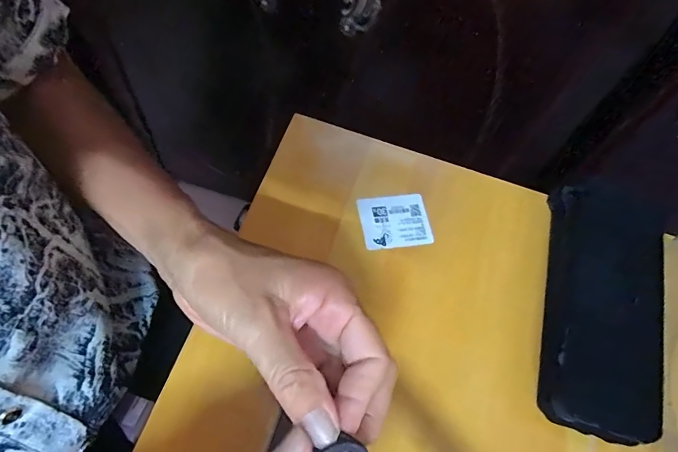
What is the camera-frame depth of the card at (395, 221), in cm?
36.4
